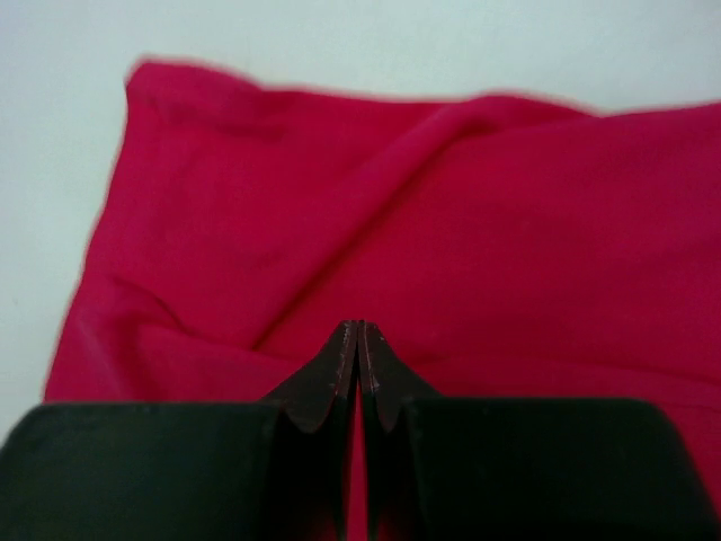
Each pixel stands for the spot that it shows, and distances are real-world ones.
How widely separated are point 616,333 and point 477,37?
0.553 ft

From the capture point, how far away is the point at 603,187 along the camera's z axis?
0.671 feet

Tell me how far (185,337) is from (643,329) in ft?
0.74

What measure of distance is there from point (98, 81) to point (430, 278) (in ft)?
0.89

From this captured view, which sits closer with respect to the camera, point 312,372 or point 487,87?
point 312,372

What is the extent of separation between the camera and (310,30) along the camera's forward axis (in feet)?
0.88

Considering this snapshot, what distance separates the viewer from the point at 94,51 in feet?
1.02

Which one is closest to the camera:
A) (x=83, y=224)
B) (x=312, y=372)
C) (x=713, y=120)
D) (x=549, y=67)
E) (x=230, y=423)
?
(x=230, y=423)

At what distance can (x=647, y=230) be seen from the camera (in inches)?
7.75

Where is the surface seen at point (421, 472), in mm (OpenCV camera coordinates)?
(4, 14, 30)

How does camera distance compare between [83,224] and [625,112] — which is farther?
[83,224]

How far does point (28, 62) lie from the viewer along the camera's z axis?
32.8 cm

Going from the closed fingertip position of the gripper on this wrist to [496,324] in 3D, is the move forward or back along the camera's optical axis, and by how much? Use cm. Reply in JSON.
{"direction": "forward", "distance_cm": 5.8}

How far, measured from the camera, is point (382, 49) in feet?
0.83

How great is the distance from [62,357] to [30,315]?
0.165 ft

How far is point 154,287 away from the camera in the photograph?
260 mm

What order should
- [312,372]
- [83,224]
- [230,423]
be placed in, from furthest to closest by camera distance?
[83,224] → [312,372] → [230,423]

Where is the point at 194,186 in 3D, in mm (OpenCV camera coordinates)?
(-98, -49, 267)

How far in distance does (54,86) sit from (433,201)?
291 millimetres

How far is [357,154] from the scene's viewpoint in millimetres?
243

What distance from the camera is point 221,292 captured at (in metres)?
0.25

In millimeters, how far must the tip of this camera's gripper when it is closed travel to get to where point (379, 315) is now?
75

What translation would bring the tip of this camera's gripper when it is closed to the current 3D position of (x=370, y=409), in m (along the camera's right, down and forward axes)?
(0.002, 0.003, -0.075)

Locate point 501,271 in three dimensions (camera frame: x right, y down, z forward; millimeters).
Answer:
(69, 1, 211)

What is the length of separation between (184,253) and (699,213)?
10.23 inches

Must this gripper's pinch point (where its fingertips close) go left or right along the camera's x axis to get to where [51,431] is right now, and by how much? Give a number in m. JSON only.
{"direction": "left", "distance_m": 0.023}
